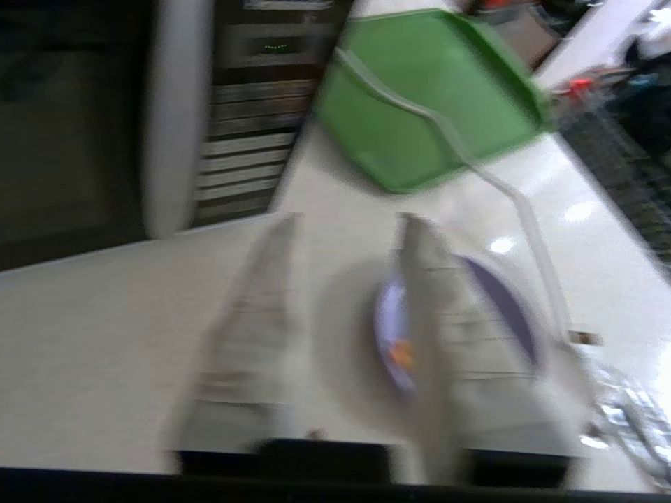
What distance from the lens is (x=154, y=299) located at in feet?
1.316

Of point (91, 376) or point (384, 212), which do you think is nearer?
point (91, 376)

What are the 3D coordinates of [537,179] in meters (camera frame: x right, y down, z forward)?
(0.294, -0.105, 0.678)

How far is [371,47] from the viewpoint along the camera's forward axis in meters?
0.668

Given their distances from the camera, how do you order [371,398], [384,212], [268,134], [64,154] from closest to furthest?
1. [64,154]
2. [268,134]
3. [371,398]
4. [384,212]

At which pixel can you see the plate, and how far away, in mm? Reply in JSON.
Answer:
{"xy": [393, 329], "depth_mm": 471}

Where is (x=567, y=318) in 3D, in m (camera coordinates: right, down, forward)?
(0.287, 0.084, 0.575)

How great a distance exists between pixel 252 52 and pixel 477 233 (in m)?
0.407

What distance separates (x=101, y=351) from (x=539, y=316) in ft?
1.591

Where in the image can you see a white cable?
(487, 181)

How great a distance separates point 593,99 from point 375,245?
2.732 ft

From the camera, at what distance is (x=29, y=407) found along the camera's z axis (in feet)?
1.065

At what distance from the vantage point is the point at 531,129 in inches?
28.56

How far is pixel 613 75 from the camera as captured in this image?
1.080 meters

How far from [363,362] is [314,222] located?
16.0 centimetres

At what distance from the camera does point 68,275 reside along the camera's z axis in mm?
380

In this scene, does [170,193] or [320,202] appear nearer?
[170,193]

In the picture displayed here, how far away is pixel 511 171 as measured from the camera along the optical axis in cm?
66.6

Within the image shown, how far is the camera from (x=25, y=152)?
25.6 cm
